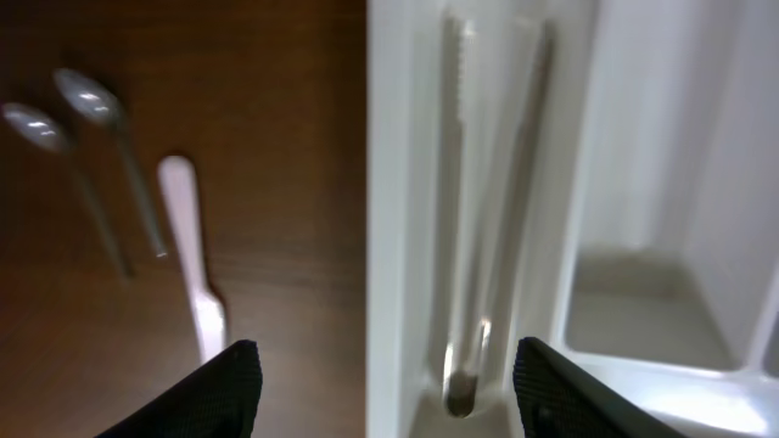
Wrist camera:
To bring the metal spoon @ column 93, row 101 into line with the stationary gripper, toward which side of the picture should it be moved? Answer: right
As seen in the frame, should the white plastic spoon @ column 177, row 170 be carried up or down to reach the metal spoon @ column 93, row 101? Answer: up
Quick check: is the hand left or right of the white plastic spoon @ column 177, row 170 in the frame? Answer: right
Moving forward 87 mm, would the gripper's fingertips stop short of the white plastic spoon @ column 177, row 170? Answer: yes
Would the fingertips overshoot the level of the metal spoon @ column 93, row 101 were the gripper moved 94 mm forward along its axis? Answer: no
